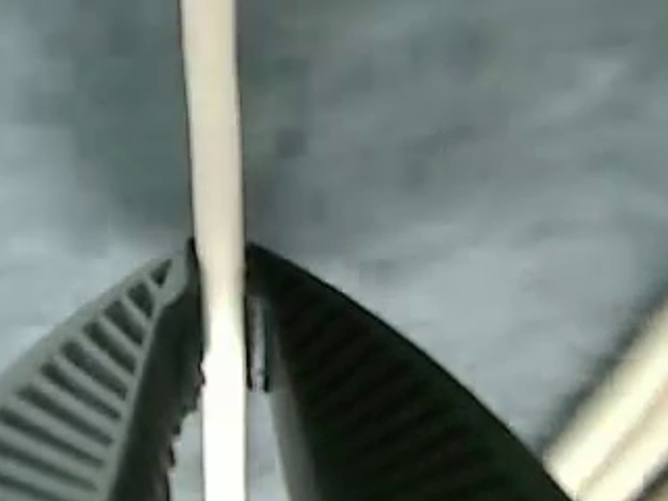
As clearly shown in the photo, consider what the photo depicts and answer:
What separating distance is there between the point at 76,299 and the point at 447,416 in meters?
0.06

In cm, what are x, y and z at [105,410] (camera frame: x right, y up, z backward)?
(-2.4, -1.6, -9.9)

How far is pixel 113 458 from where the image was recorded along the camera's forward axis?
93 millimetres

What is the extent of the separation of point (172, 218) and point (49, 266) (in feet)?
0.06

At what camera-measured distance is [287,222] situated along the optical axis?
0.12 meters

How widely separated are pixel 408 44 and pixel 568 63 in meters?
0.02

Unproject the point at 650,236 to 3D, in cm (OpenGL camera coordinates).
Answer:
(4.2, 0.2, -12.7)

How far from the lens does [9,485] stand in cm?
8.8

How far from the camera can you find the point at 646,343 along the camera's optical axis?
13.3 cm

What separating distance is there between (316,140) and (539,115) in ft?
0.09

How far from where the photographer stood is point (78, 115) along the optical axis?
0.12m

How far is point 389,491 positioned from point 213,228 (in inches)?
1.73

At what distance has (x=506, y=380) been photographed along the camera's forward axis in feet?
0.45

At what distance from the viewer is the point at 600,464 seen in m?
0.14

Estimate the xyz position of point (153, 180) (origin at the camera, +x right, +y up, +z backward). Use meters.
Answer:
(-0.024, 0.009, -0.123)

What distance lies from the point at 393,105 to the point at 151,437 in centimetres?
4.9

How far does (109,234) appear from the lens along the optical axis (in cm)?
12.6

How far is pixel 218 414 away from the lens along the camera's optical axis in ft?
0.43
